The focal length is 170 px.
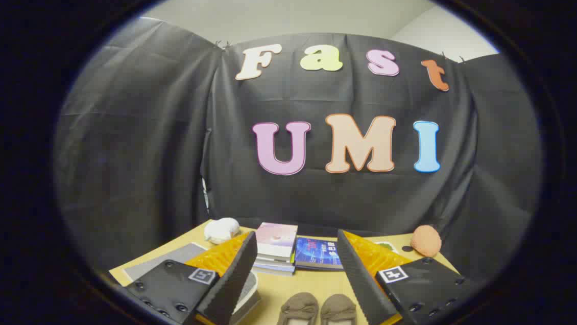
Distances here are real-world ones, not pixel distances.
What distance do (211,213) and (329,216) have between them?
725mm

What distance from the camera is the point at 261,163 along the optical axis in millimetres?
920

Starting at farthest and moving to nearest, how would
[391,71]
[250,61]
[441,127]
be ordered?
[250,61] → [391,71] → [441,127]

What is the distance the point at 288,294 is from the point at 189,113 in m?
1.034

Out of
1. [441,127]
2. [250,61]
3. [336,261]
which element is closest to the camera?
[336,261]

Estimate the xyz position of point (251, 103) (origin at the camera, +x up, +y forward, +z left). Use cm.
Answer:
(39.6, 91.4, 22.2)

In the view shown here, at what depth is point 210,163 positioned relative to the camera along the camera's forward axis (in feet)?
3.102

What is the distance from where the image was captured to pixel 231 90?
92.1 cm

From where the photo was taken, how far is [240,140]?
932 millimetres

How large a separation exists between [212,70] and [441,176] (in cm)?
160.6

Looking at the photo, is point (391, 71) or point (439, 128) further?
point (391, 71)

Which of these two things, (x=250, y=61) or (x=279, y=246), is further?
(x=250, y=61)

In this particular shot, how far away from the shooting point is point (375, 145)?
0.770m

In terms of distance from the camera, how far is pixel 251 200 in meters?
0.932

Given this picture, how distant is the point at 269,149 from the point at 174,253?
731mm

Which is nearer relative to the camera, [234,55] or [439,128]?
[439,128]

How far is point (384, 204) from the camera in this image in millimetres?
756

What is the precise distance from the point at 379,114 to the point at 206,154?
1.019m

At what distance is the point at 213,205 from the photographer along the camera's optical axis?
37.47 inches

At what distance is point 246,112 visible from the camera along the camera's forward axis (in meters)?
0.922

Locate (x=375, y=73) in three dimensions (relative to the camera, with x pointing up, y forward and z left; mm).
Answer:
(623, 774, -501)

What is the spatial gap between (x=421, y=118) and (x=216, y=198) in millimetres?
1342

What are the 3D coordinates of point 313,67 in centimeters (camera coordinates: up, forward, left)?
(64.7, 83.7, -13.5)
